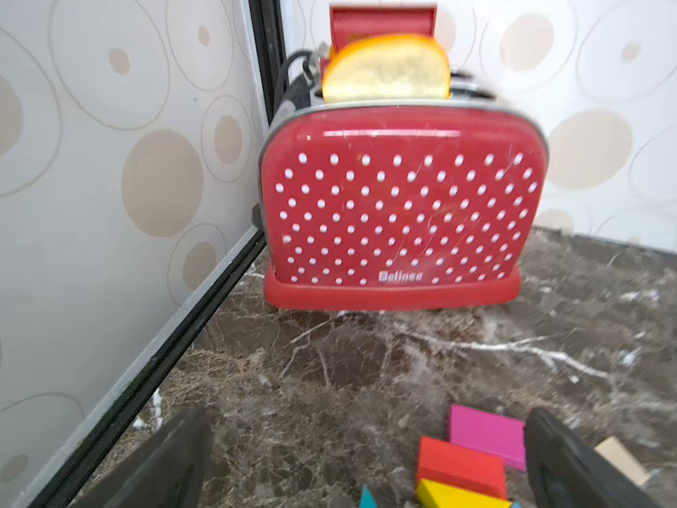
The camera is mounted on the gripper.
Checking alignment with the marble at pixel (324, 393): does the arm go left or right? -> left
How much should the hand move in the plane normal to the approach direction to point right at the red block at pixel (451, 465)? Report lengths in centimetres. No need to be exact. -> right 6 cm / down 15 cm
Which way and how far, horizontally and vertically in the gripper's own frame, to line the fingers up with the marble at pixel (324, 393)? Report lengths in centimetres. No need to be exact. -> left 3 cm / down 15 cm
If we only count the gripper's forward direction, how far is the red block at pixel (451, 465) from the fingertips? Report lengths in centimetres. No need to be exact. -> 8 cm
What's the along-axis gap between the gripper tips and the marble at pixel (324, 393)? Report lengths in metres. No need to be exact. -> 0.13 m
